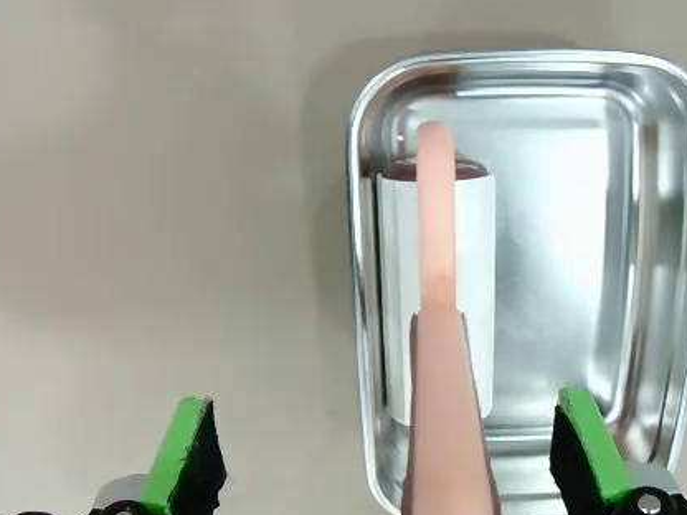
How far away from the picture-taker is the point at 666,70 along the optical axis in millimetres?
171

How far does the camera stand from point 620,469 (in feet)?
0.332

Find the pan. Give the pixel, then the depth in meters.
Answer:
[666,334], 0.220 meters

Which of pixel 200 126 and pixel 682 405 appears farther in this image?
pixel 200 126

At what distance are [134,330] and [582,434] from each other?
23.7cm

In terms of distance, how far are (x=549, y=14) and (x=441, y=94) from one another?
0.058 metres

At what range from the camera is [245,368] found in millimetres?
288

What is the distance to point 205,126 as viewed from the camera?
258mm

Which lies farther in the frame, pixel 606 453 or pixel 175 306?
pixel 175 306

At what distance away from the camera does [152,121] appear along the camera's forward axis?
261 millimetres

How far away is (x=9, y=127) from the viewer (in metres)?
0.273

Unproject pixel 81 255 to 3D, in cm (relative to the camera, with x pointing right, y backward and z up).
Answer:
(-13.3, -28.5, 0.1)

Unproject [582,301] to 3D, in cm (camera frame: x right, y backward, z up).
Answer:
(10.6, -25.3, -2.0)

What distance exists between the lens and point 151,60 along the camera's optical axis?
25.3 cm

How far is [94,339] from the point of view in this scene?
0.975ft

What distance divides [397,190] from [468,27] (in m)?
0.082

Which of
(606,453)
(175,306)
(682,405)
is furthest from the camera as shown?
(175,306)
